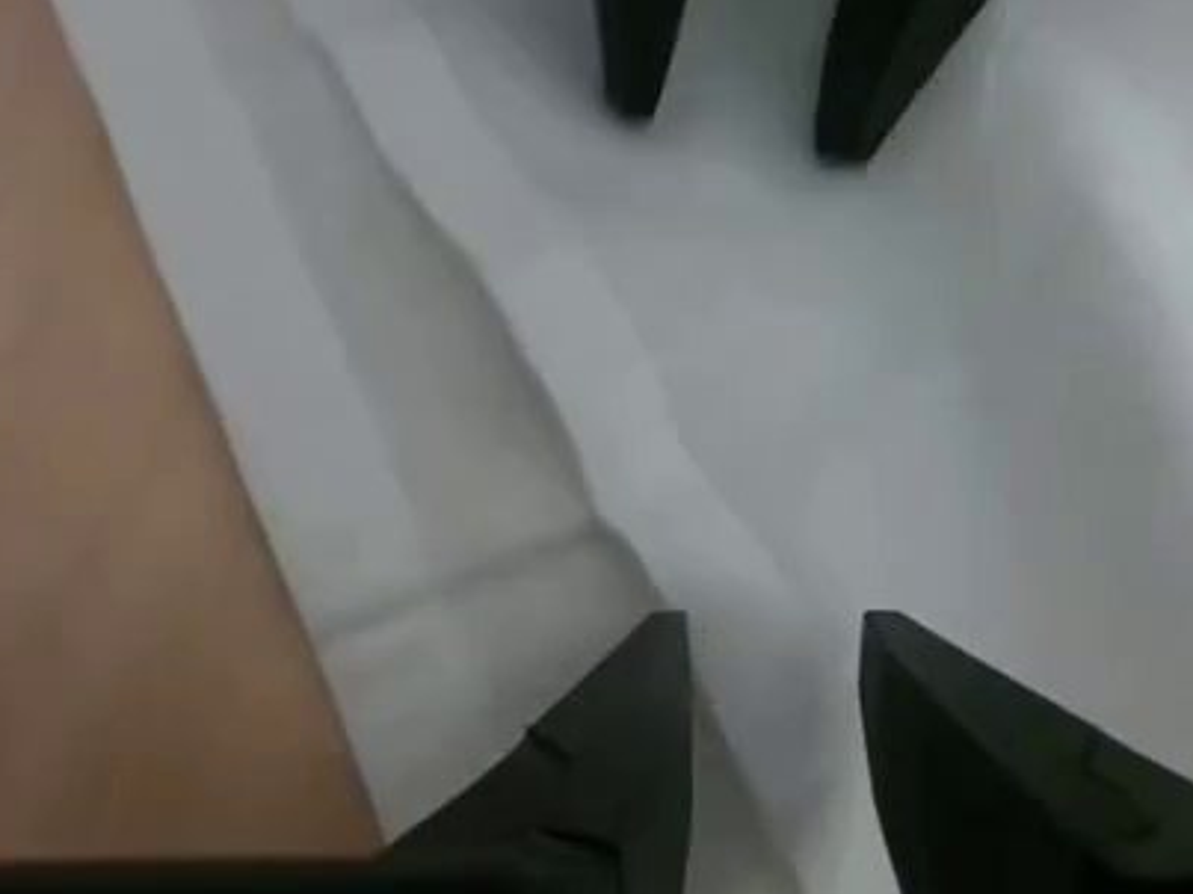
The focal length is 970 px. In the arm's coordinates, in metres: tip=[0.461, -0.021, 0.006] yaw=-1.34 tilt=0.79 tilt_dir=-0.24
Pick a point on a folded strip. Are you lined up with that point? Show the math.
Folded strip: at (617, 510)
Spot straight below the gripper: (731, 657)
Error right in the picture ≈ -0.016 m
Error up in the picture ≈ 0.016 m
Picture right, in the arm's axes = (cos(yaw), sin(yaw)) = (cos(-1.34), sin(-1.34)) = (0.229, -0.973)
Picture up, in the arm's axes = (-sin(yaw), cos(yaw)) = (0.973, 0.229)
Move = error right × picture right + error up × picture up = -0.016 × (0.229, -0.973) + 0.016 × (0.973, 0.229) = (0.012, 0.019) m
Goal = tip + move = (0.461, -0.021) + (0.012, 0.019) = (0.473, -0.002) m
Distance to move = √(0.012² + 0.019²) = 0.022 m
Lined up (within 0.02 m)? 0.022 ≥ 0.02, so no
